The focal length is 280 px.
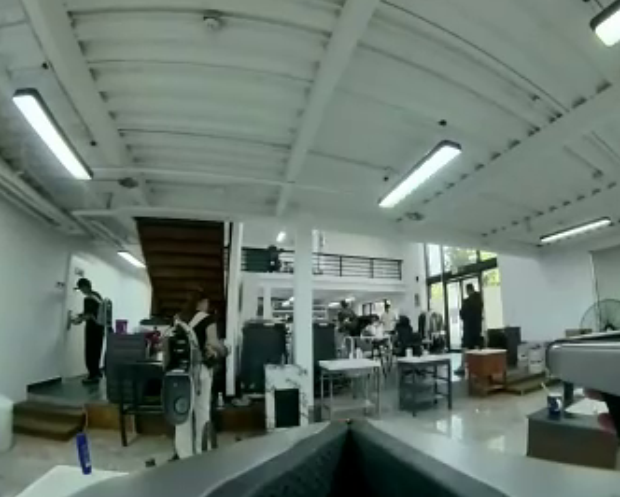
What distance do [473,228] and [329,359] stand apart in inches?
117.85

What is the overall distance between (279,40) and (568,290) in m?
5.435

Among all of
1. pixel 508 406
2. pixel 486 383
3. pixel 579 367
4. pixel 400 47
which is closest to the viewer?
pixel 579 367

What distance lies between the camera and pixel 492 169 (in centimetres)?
241.3

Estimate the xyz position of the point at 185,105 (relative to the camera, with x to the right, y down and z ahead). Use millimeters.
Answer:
(-907, -1036, 1930)

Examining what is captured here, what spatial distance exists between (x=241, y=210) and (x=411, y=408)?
10.827ft

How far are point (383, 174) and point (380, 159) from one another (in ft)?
0.895

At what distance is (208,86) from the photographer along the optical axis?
5.823 ft

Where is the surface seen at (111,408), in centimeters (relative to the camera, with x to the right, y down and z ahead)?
(-219.5, 162.0, 248.8)

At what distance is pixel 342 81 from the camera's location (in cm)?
172.3

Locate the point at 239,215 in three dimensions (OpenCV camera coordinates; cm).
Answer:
(-83.0, -39.2, 337.5)

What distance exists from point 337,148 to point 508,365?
439.4 cm

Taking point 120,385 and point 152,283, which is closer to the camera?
point 120,385

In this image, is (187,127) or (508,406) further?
(508,406)

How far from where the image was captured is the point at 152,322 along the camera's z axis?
3522 mm

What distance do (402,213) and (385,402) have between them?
2574mm

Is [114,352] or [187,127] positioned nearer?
[187,127]

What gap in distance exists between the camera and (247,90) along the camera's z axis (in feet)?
5.975

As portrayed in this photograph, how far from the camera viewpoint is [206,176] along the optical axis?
103.56 inches

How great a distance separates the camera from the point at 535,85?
1439mm

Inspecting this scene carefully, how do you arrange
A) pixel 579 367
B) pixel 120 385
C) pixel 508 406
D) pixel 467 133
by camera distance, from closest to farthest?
1. pixel 579 367
2. pixel 467 133
3. pixel 120 385
4. pixel 508 406

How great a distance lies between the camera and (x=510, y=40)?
1.200m

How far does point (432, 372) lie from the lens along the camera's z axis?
3314 millimetres
